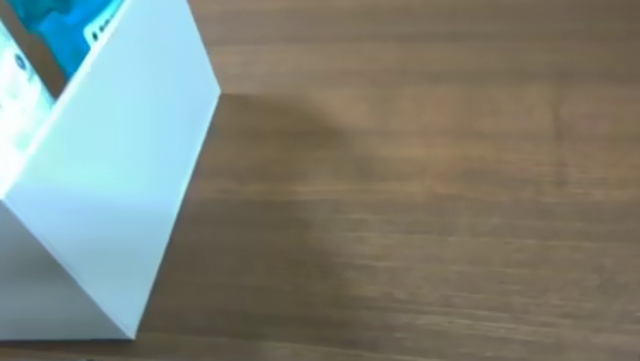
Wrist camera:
[request] What's the distance from my viewpoint to point (274, 103)? Use metres. Tell me briefly.
[reply] 0.371 m, roughly.
[request] Pick the farther one: point (637, 341) or point (291, 319). Answer in a sentence.
[reply] It's point (291, 319).
[request] Estimate how far from the lens point (562, 223) is. Use metres. Answer in a sentence.
[reply] That's 0.267 m.
[request] Is point (272, 158) or is point (24, 248) the farther one from the camera? Tell me briefly.
[reply] Point (272, 158).
[request] Estimate the distance from the camera to point (279, 5). Use metres. Tell me briefly.
[reply] 0.457 m or so.
[request] Next, the distance between point (291, 319) and point (274, 103). Use metres. Tell me briefly.
[reply] Best guess: 0.161 m.
[request] Next, the distance between point (562, 223) and point (637, 341). Use metres. Tell me briefly.
[reply] Best guess: 0.068 m.
